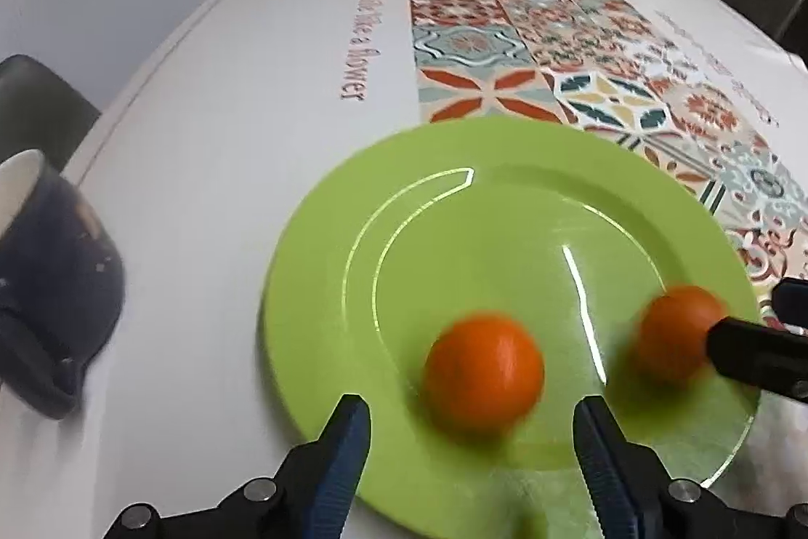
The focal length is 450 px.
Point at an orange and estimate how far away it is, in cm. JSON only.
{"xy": [482, 369], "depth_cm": 13.7}
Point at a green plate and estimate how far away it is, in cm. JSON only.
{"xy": [547, 225], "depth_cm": 21.8}
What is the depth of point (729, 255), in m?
0.198
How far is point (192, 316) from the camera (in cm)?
18.0
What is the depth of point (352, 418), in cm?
10.9
